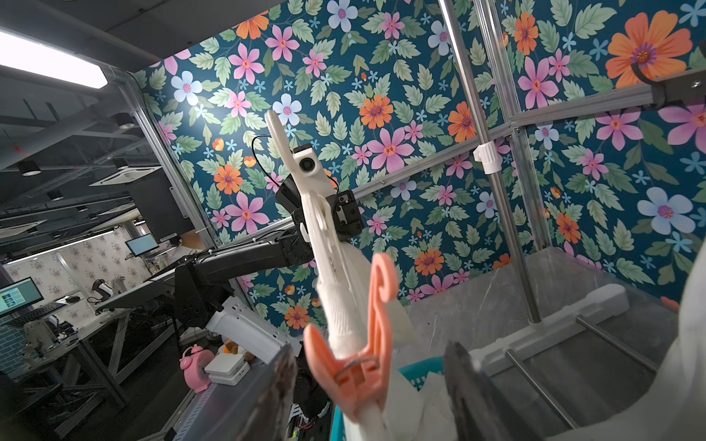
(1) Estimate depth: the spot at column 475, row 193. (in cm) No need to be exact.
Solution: About 82 centimetres
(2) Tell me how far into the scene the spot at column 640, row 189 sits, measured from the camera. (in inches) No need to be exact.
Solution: About 19 inches
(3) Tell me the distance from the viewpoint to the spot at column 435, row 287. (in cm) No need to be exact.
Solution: About 90 centimetres
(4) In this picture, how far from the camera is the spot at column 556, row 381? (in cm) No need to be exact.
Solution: About 45 centimetres
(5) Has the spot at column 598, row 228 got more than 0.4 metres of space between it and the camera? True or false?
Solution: True
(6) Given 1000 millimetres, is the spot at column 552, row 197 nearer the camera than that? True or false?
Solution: True
